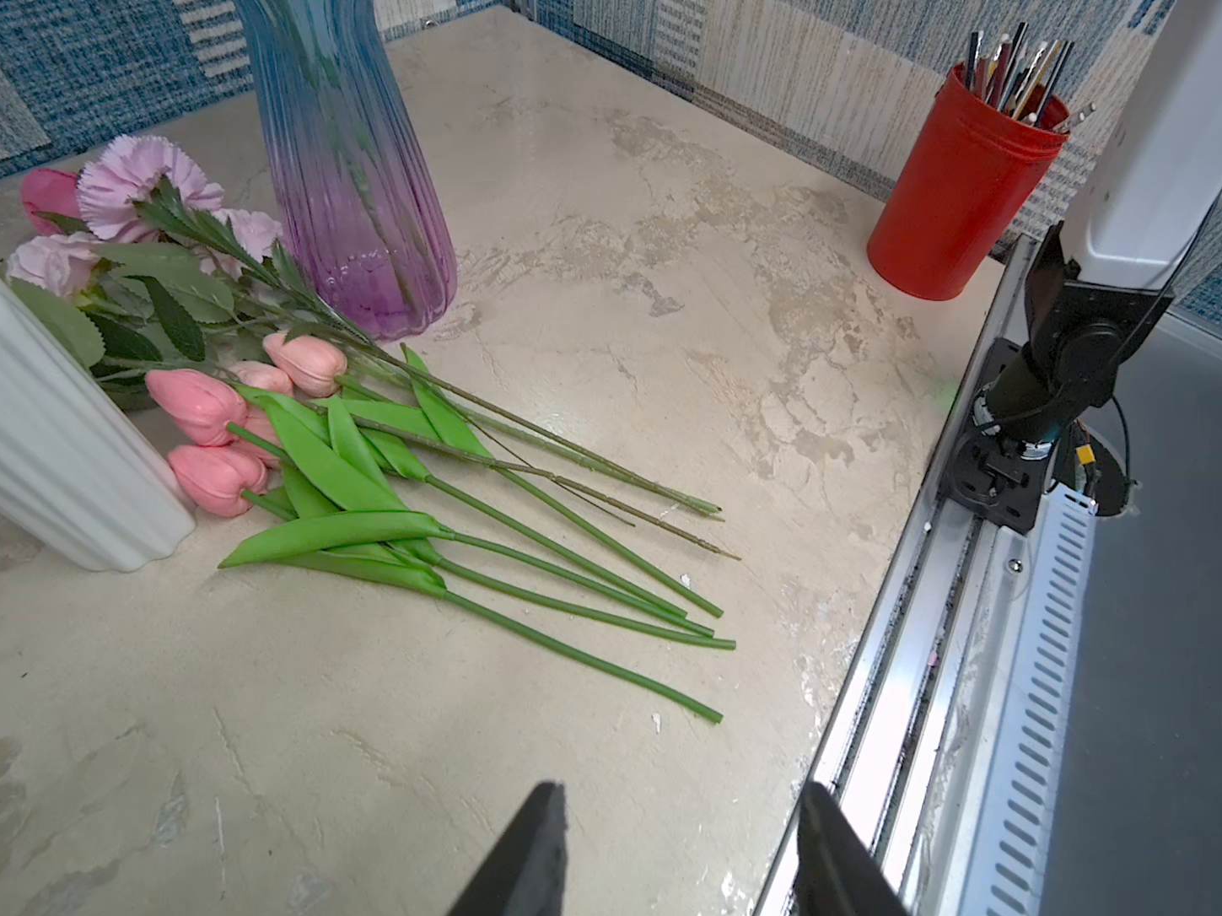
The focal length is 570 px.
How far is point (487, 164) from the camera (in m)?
0.557
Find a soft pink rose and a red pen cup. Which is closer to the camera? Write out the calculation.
Soft pink rose: at (130, 166), depth ≈ 32.8 cm
Red pen cup: at (978, 159), depth ≈ 46.2 cm
Compare the depths: 32.8 < 46.2
Closer: soft pink rose
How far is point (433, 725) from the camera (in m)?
0.289
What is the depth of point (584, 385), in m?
0.428
